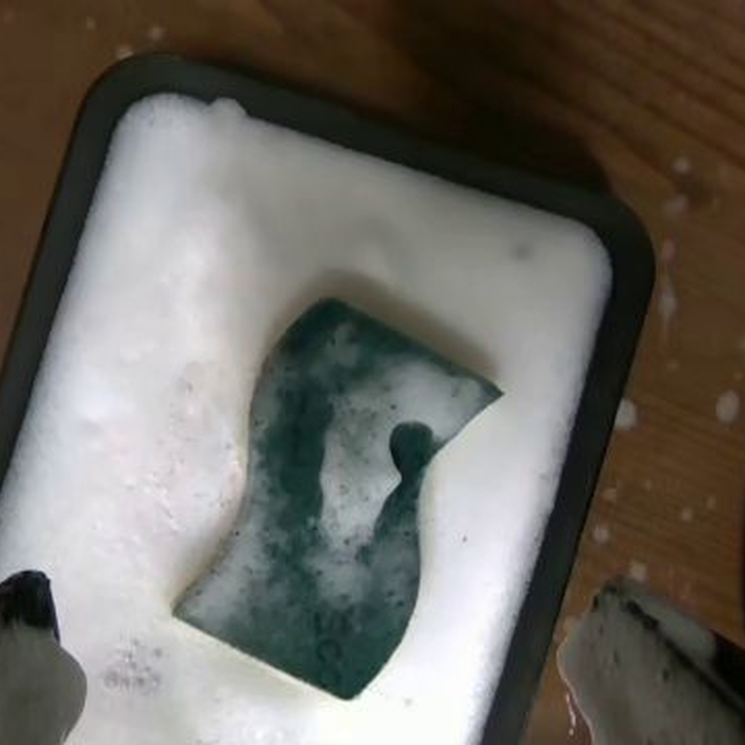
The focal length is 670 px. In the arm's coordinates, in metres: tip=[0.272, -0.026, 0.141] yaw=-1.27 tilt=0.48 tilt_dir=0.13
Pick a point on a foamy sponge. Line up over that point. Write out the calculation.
Foamy sponge: pixel (330, 497)
Going straight down, the gripper lands at: (290, 487)
Offset right in the image ≈ 0.013 m
Offset up in the image ≈ -0.003 m
Image right, in the arm's axes = (cos(yaw), sin(yaw)) = (cos(-1.27), sin(-1.27)) = (0.296, -0.955)
Image up, in the arm's axes = (-sin(yaw), cos(yaw)) = (0.955, 0.296)
Move = offset right · image right + offset up · image up = 0.013 · (0.296, -0.955) + (-0.003) · (0.955, 0.296) = (0.001, -0.013) m
New position = tip + move = (0.272, -0.026) + (0.001, -0.013) = (0.273, -0.039) m
Length of the move = √(0.001² + (-0.013)²) = 0.013 m
Lined up already (within 0.02 m)? 0.013 < 0.02, so yes
